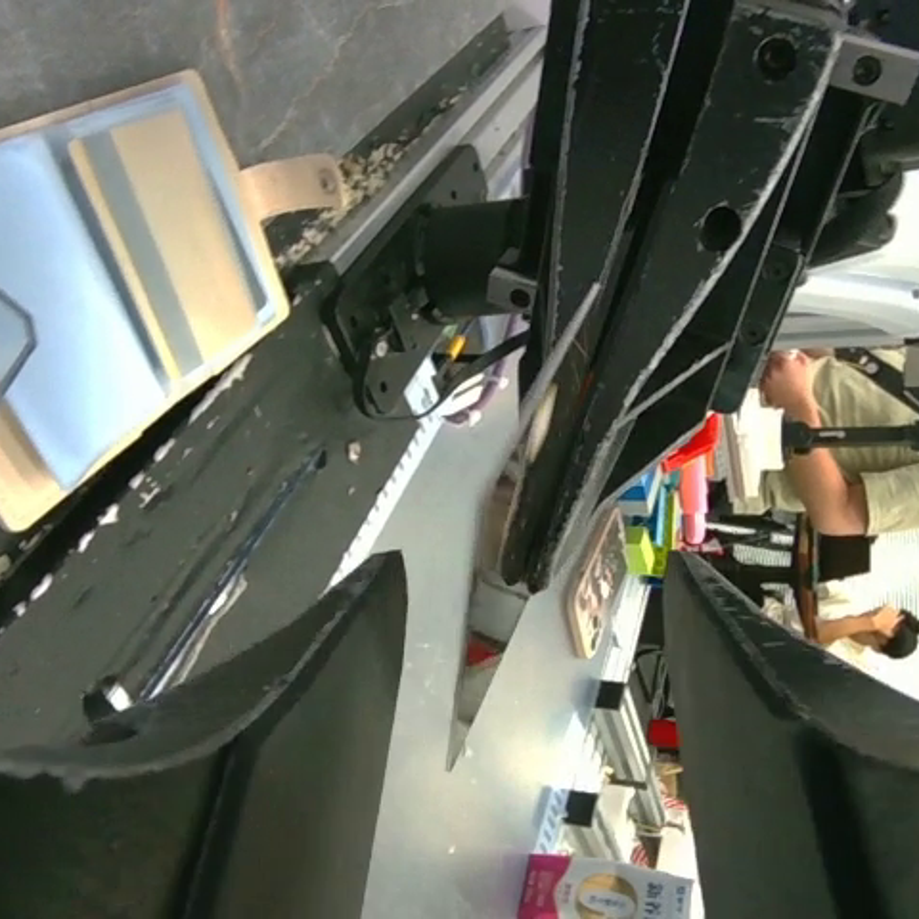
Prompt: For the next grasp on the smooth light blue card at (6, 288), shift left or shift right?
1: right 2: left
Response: 2

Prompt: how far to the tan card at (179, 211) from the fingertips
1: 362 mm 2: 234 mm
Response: 2

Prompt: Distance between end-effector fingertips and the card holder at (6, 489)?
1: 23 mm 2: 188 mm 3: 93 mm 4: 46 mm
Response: 2

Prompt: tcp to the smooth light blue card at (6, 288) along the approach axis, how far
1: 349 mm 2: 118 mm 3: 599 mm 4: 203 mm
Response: 2

